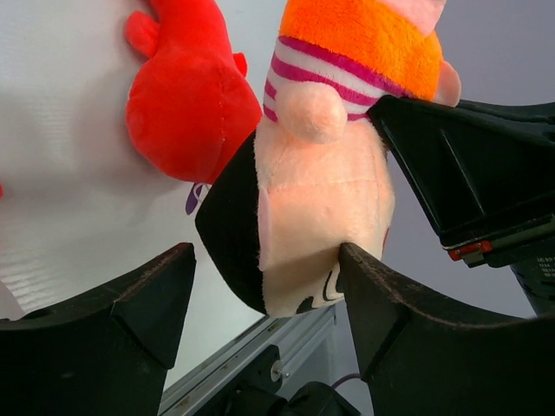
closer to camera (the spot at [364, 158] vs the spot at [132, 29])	the spot at [364, 158]
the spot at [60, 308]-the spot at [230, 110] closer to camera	the spot at [60, 308]
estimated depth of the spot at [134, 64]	30.2 centimeters
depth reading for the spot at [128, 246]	30.2 centimeters
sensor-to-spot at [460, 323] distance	6.2 centimeters
